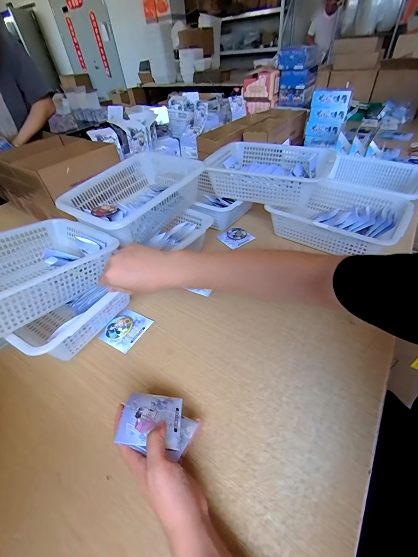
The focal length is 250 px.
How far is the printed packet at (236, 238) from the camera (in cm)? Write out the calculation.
Edges: (216, 238), (255, 238)
True size ≈ 11.9 cm
Apparent size = 255 - 216 = 39 px
Depth = focal length * true size / apparent size = 250 * 11.9 / 39 = 76.3 cm
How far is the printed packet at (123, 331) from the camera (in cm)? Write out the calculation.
Edges: (139, 314), (111, 346)
True size ≈ 9.6 cm
Apparent size = sqrt((139 - 111)^2 + (346 - 314)^2) = 43 px
Depth = focal length * true size / apparent size = 250 * 9.6 / 43 = 55.8 cm
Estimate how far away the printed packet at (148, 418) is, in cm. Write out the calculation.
Edges: (118, 426), (180, 426)
True size ≈ 9.2 cm
Apparent size = 180 - 118 = 62 px
Depth = focal length * true size / apparent size = 250 * 9.2 / 62 = 37.1 cm
